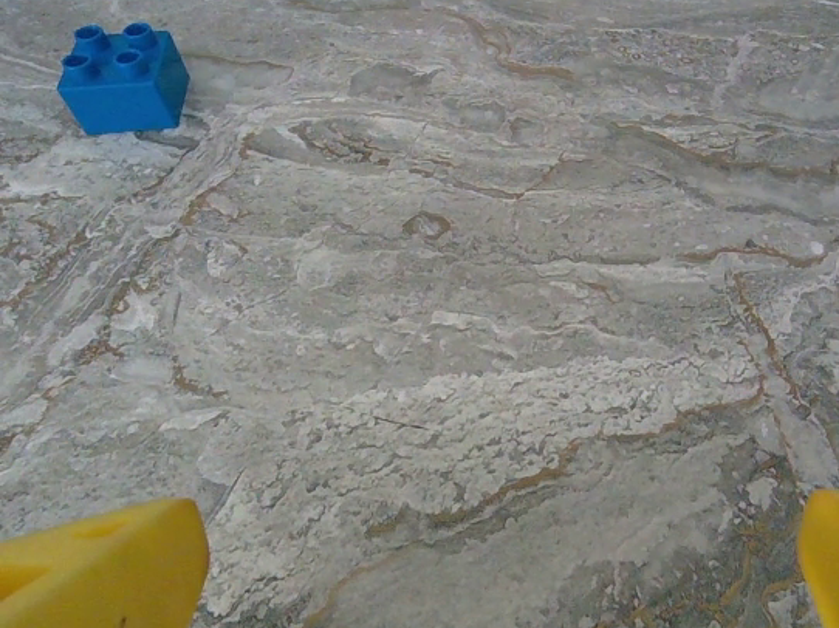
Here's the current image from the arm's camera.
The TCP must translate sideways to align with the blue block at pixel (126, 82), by 12.6 centimetres to the left.
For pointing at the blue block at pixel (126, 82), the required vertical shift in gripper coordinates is up.
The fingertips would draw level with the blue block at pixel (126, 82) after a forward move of 14.4 centimetres.
